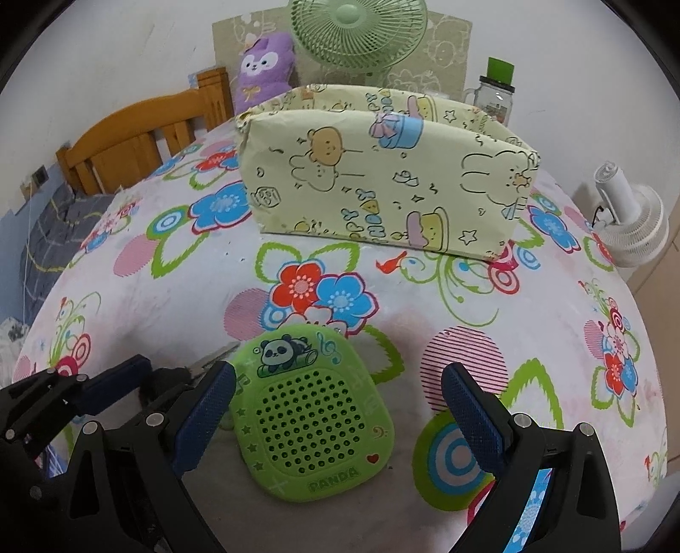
Point to a pale yellow cartoon-printed box. It may not be in the frame, in which case answer "n/a".
Answer:
(382,187)
How far does the green panda speaker lie from the point of view of this shot? It may not be in the frame, in which case answer "n/a".
Answer:
11.0 centimeters.
